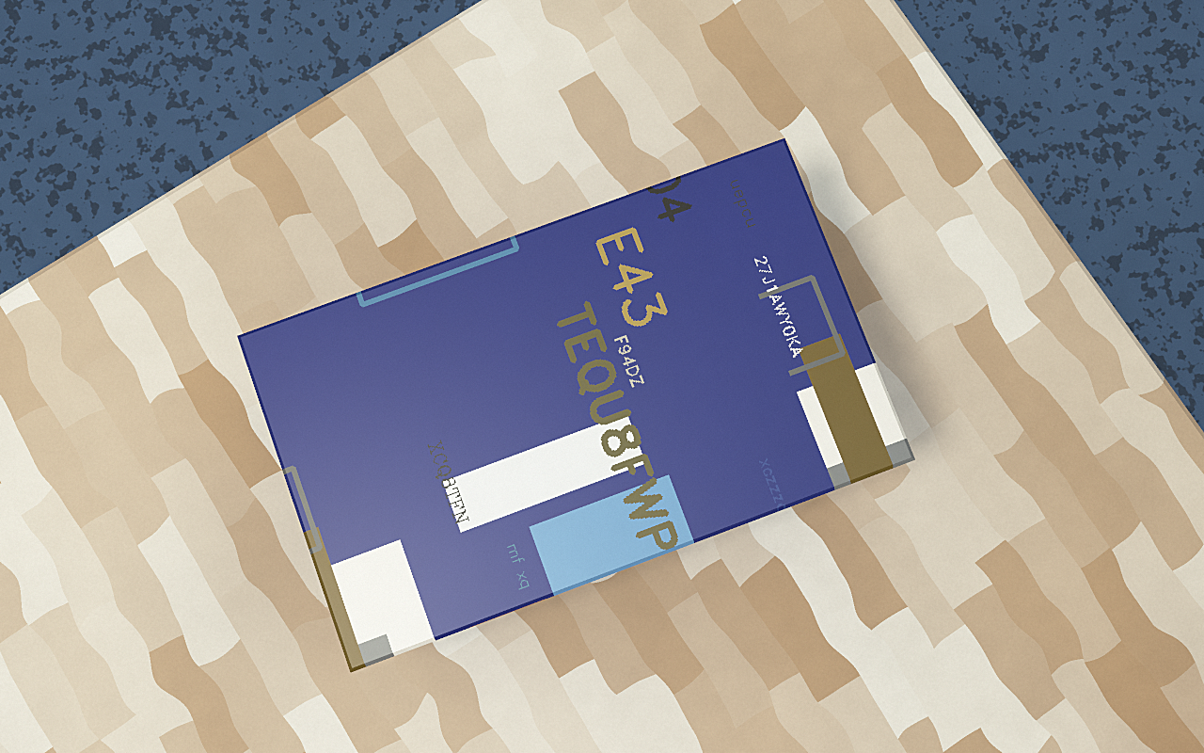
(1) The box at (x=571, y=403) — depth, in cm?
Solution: 26.7 cm.
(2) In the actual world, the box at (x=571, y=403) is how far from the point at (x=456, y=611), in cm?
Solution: 5.0 cm.
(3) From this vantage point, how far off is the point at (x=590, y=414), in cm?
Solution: 26.6 cm.
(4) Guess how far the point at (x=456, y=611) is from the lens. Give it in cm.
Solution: 26.1 cm.
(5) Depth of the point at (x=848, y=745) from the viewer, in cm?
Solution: 31.8 cm.
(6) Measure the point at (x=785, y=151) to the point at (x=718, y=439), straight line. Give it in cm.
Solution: 6.5 cm.
